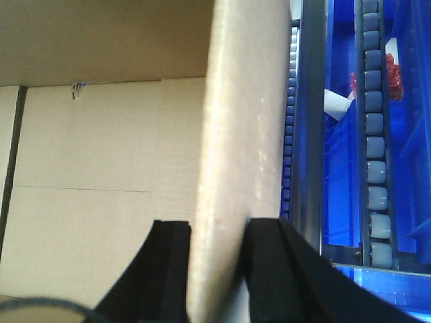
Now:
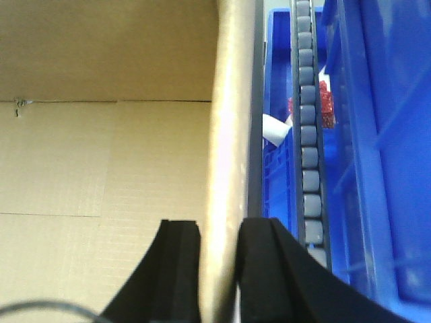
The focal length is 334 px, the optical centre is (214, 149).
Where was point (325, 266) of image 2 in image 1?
[389, 232]
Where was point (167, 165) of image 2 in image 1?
hidden
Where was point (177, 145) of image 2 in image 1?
hidden
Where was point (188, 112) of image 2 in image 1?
hidden
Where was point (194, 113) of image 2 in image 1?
hidden
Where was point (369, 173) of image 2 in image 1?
out of view
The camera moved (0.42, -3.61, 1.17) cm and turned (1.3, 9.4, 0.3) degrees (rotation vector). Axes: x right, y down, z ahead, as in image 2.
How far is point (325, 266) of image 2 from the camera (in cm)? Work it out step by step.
Match in image 1: (389, 232)
Lens distortion: small
Without the rotation = (389, 232) rotated by (-1.3, -9.4, -0.3) degrees = (325, 233)
Disparity in y = 233 − 266 = -33 px
Pixels from centre = 233 − 149 = 84 px
Depth = (focal length × move down − pixels from centre × move ahead) / disparity = (334 × (-3.61) − 84 × 1.17) / (-33) = (-1205.74 − 98.28) / (-33) = -1304.02 / (-33) = 39.5 cm
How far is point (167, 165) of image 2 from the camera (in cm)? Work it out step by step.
Match in image 1: hidden, so can't triangulate
Estimated depth ≈ 32.8 cm
